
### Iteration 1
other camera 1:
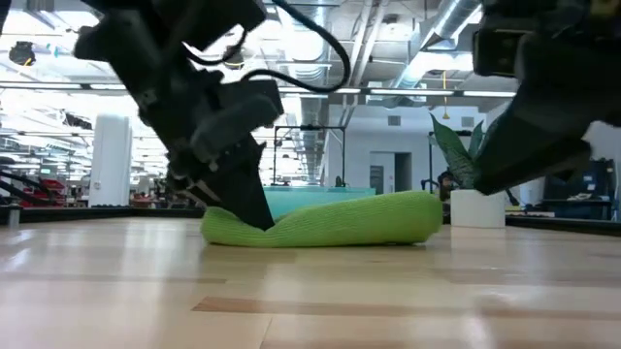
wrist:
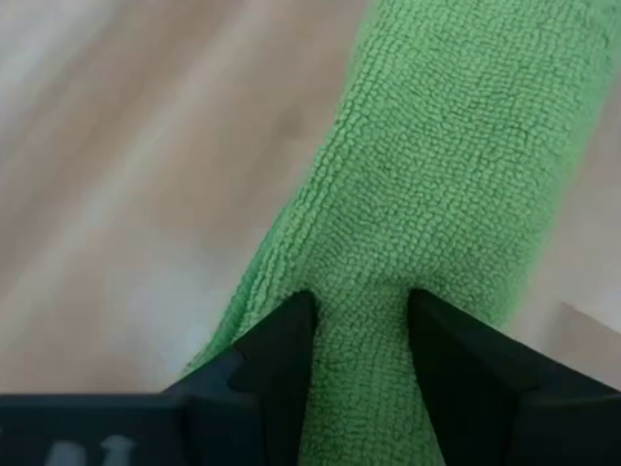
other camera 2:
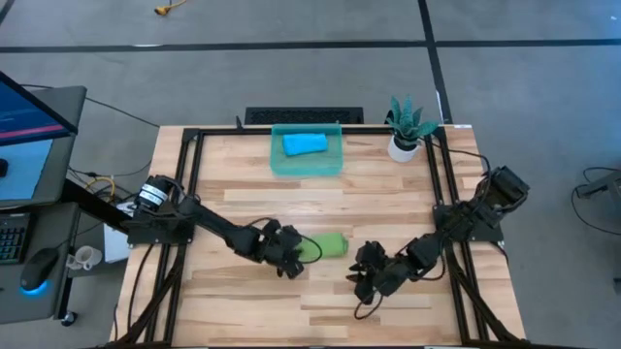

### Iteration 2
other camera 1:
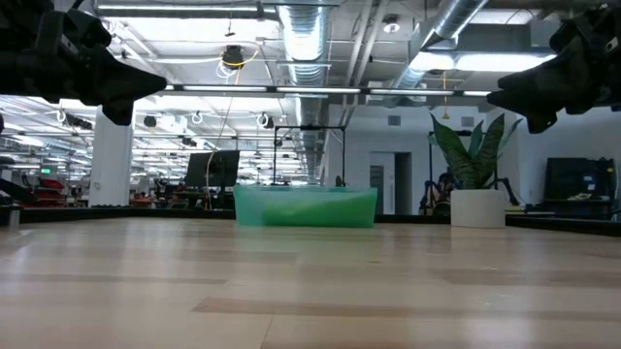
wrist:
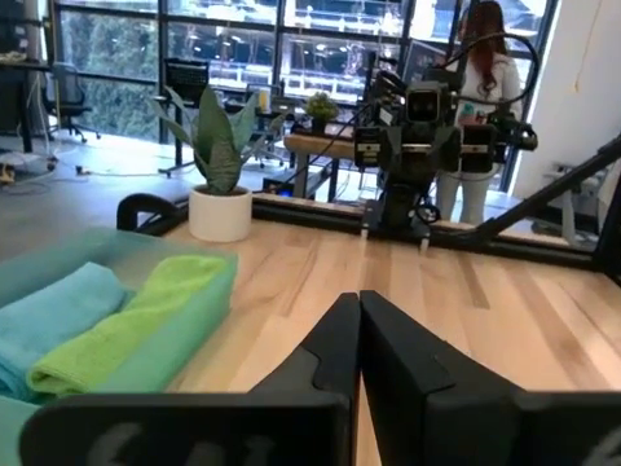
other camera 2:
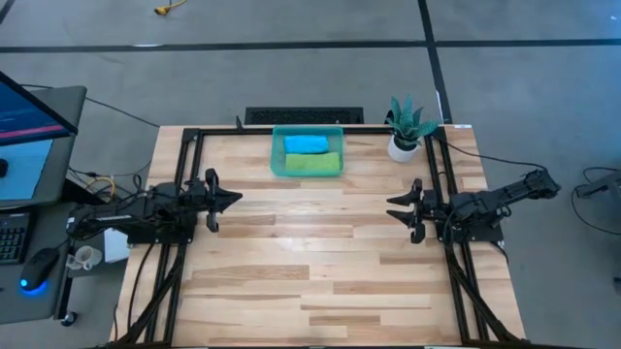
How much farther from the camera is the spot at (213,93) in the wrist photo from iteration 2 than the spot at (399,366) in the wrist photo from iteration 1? 45.3 cm.
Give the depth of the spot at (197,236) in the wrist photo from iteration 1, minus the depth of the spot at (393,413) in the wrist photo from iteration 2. 3.8 cm.
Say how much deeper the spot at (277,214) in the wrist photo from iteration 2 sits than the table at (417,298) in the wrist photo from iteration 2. 25.9 cm.
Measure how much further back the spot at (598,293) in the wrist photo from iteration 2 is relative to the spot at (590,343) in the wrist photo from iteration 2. 14.6 cm.
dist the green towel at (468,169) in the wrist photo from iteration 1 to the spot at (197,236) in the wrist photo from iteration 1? 7.5 cm.
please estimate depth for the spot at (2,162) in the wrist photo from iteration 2 363.6 cm.
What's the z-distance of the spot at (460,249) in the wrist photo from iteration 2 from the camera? 75.1 cm.
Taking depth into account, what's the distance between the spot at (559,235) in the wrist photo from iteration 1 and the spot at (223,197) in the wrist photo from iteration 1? 9.4 cm.
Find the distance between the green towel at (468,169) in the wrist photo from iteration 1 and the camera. 11.3 cm.
